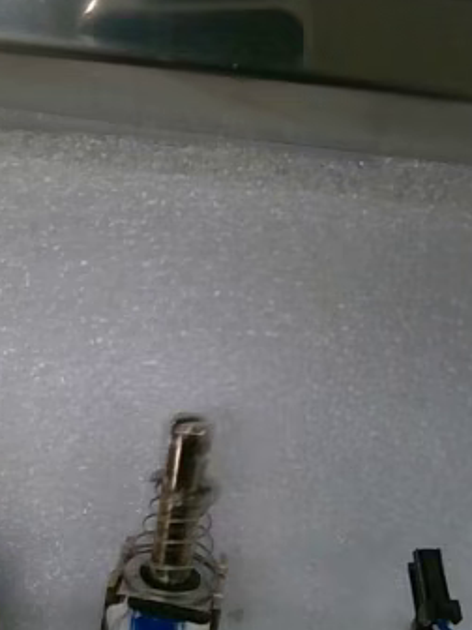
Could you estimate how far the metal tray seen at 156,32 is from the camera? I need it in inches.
2.7 in
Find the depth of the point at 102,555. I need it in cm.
11.1 cm
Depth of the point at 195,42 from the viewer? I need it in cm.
6.8 cm
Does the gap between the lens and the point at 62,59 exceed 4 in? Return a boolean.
False
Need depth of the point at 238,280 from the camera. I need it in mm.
102 mm
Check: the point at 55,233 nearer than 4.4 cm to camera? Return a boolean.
False
